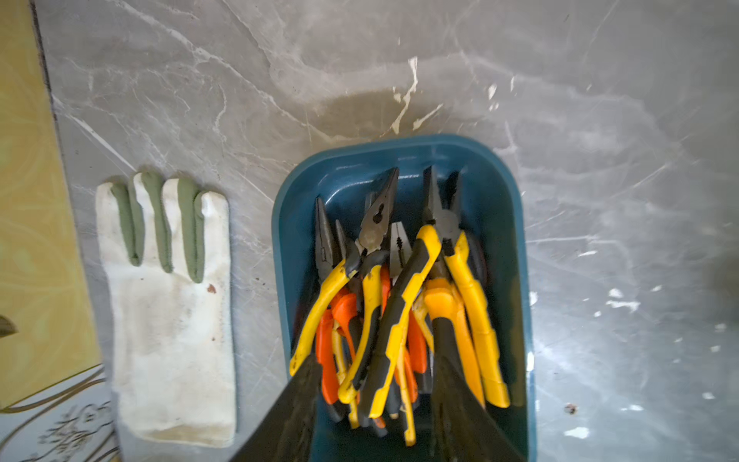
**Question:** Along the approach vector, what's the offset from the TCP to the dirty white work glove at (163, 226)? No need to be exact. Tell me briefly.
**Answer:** Approximately 16 centimetres.

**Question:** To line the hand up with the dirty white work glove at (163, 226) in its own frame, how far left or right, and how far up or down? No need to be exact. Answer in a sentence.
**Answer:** You'd move 20 centimetres to the left and 3 centimetres down.

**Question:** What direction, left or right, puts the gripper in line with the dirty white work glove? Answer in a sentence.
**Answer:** I'm going with left.

